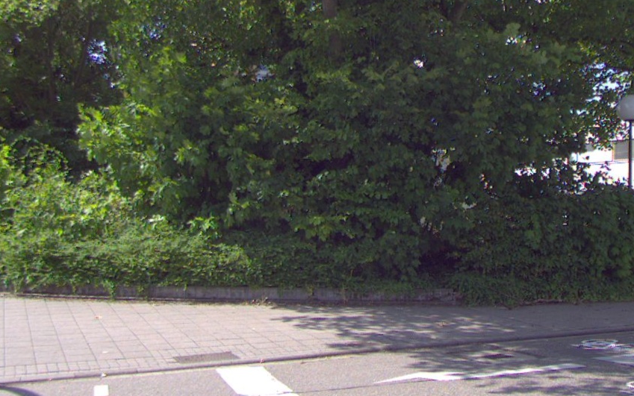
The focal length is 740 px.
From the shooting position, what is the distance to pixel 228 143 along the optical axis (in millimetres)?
12277

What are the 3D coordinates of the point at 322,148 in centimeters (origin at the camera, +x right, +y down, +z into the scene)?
(9, -78, 1216)

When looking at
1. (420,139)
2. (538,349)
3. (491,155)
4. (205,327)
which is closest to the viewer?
(538,349)

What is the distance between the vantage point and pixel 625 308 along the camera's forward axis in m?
12.7

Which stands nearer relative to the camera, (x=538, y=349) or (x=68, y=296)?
(x=538, y=349)

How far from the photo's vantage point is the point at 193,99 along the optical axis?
12.7 metres

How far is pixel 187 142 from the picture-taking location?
42.5 ft

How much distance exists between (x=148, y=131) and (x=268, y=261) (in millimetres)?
3271

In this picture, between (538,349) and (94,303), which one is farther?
(94,303)

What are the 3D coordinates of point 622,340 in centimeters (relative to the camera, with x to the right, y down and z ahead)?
(406, 182, 978)

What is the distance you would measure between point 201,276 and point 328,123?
129 inches

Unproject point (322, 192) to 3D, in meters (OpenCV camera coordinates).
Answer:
(0.08, -0.10, 12.14)

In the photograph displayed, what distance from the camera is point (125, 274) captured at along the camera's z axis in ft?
39.0

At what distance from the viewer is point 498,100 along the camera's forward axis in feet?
43.0

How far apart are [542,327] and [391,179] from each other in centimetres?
352

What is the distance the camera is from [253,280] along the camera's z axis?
470 inches

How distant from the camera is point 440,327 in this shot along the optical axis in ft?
33.6

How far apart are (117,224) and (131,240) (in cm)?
163

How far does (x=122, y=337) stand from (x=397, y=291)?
4800 mm

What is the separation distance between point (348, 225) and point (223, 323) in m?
3.20

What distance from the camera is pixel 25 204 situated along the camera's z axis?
1290 cm

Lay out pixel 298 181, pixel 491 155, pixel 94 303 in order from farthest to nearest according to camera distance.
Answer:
pixel 298 181, pixel 491 155, pixel 94 303
